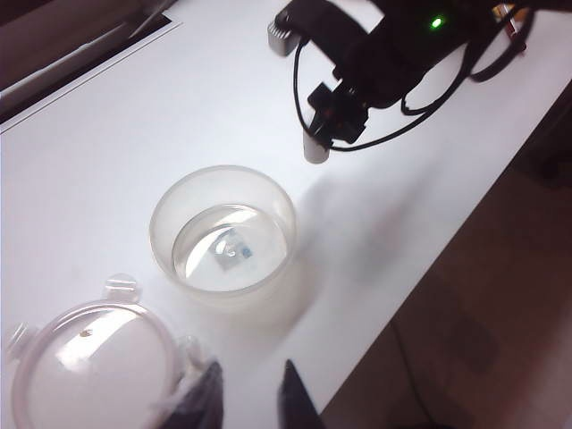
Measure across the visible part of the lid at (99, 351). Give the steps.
Actual size ≈ 17.4 cm
Edges: (8, 353), (176, 350)
Size in pixels = √((176 − 8)² + (353 − 350)²) = 168 px
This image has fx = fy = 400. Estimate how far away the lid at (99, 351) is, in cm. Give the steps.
Distance from the camera = focal length × actual size ÷ size in pixels = 400 × 17.4 ÷ 168 = 41.4 cm
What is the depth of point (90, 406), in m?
0.403
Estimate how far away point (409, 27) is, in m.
0.296
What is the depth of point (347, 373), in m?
0.435
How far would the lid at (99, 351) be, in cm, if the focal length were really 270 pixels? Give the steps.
Distance from the camera = focal length × actual size ÷ size in pixels = 270 × 17.4 ÷ 168 = 28.0 cm
